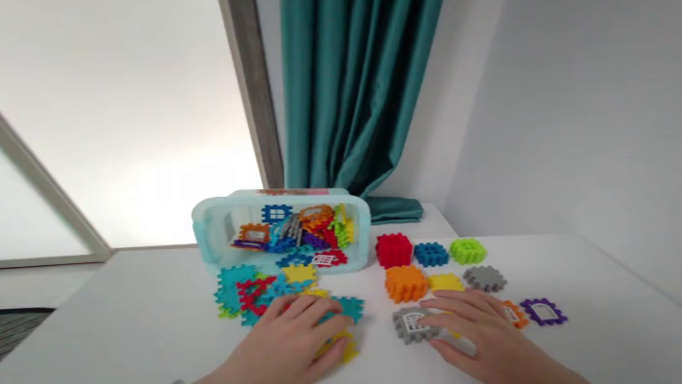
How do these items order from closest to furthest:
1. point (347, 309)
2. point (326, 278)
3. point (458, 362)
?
point (458, 362) < point (347, 309) < point (326, 278)

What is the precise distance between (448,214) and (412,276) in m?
0.818

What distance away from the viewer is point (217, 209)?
472 mm

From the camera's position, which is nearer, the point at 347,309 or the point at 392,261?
the point at 347,309

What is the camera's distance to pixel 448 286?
1.426 ft

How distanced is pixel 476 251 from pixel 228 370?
0.410m

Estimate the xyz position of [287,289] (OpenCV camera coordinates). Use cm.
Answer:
(-7.7, 19.3, 44.1)

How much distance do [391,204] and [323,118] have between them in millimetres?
527

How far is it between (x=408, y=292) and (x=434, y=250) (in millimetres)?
132

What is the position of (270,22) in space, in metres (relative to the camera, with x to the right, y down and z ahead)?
(-0.173, -0.575, 0.841)

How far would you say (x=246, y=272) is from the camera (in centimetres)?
47.3

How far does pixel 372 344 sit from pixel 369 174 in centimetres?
84.9

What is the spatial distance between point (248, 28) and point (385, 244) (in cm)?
81.5

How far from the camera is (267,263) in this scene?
19.60 inches

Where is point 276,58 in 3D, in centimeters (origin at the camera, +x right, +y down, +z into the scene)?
(-17.2, -49.0, 89.6)

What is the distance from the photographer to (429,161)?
1.151m

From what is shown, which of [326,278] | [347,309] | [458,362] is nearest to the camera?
[458,362]

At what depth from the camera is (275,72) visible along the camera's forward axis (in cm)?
92.1

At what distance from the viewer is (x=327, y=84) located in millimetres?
803

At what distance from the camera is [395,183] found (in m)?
1.297

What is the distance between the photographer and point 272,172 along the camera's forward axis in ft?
3.766

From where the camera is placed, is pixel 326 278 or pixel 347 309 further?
pixel 326 278
